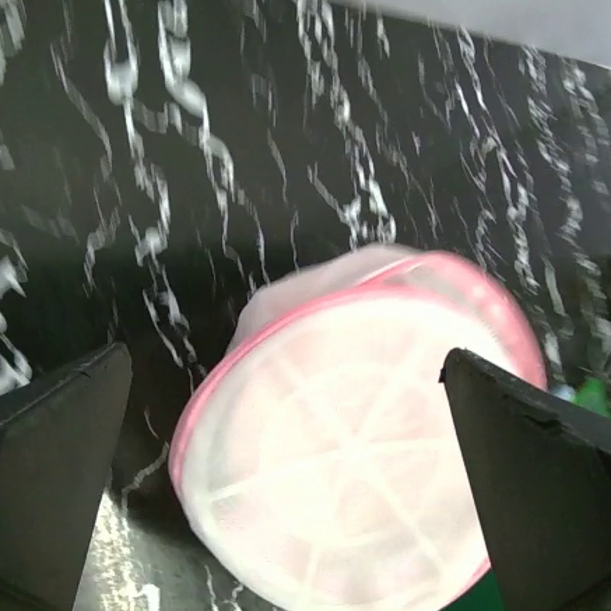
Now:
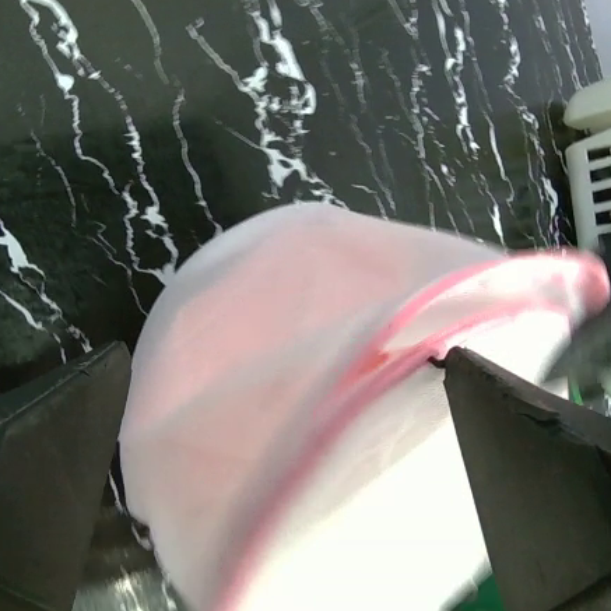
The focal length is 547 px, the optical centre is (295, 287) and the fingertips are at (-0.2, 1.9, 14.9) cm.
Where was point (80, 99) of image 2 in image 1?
[229, 210]
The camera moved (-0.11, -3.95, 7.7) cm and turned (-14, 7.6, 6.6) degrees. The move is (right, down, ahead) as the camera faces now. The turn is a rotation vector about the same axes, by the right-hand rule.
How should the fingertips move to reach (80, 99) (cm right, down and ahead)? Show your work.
Same point in image 1: (229, 210)
Lens distortion: small
Corrected for the turn = (229, 210) rotated by (14, -7.6, -6.6) degrees = (129, 75)
Shift in x = 129 - 80 = 49 px
Pixels from centre = 129 - 295 = -166 px
Depth = (focal length * move right - pixels from centre * move ahead) / shift = (547 * (-0.11) - (-166) * 7.7) / 49 = (-60.17 - (-1278.2)) / 49 = 1218.03 / 49 = 24.9 cm
Right of the camera = (x - centre x) * depth / focal length = (80 - 295) * 24.9 / 547 = -9.8 cm
Down from the camera = (y - centre y) * depth / focal length = (99 - 287) * 24.9 / 547 = -8.6 cm
Offset = (right, down, depth) - fingertips = (-9.8, -8.6, 24.9) - (-0.2, 1.9, 14.9) = (-9.6, -10.5, 10.0) cm
Would closing now pinch that exact spot? no
